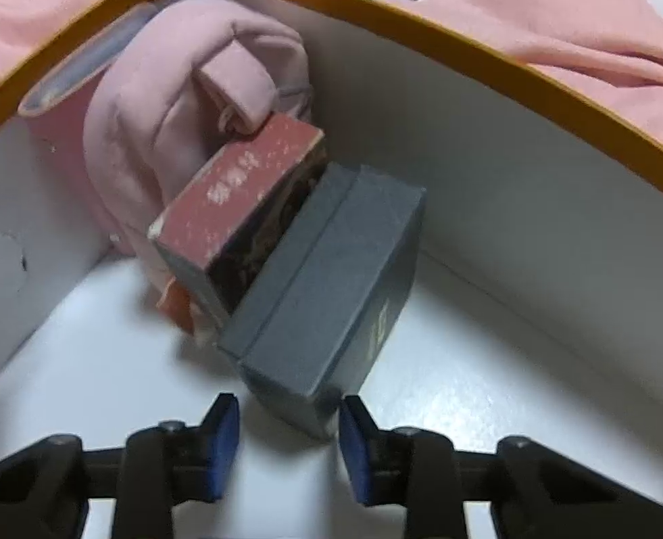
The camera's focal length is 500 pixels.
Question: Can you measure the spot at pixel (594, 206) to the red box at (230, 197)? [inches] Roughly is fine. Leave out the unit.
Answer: 4

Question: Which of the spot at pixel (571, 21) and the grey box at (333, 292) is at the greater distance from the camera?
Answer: spot at pixel (571, 21)

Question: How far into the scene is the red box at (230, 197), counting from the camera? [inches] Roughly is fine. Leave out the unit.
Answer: 6

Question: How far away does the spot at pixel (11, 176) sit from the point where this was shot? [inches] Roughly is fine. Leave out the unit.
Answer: 6

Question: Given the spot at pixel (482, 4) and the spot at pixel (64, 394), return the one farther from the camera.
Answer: spot at pixel (482, 4)

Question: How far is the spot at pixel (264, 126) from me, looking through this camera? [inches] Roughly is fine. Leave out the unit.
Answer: 6

